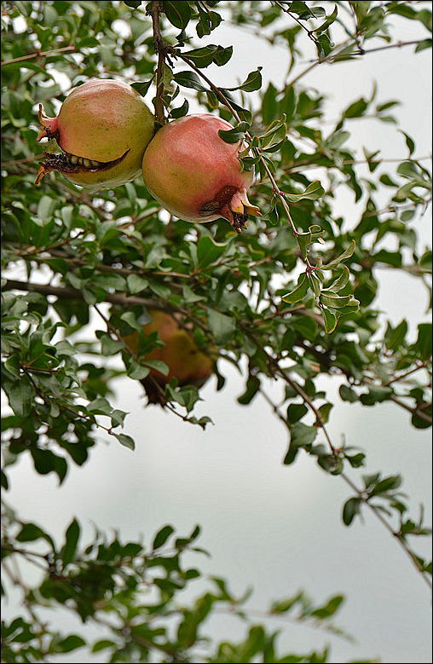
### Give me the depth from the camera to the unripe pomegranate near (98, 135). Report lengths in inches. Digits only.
38.4

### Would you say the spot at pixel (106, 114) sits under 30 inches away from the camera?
No.

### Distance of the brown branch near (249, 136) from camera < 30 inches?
No.

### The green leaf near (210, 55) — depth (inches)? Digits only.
39.8

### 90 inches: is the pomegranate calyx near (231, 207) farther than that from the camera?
No.

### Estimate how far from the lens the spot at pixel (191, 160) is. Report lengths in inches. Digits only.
38.0

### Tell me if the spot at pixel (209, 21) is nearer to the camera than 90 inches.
Yes.

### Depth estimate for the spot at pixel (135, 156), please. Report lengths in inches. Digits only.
39.3

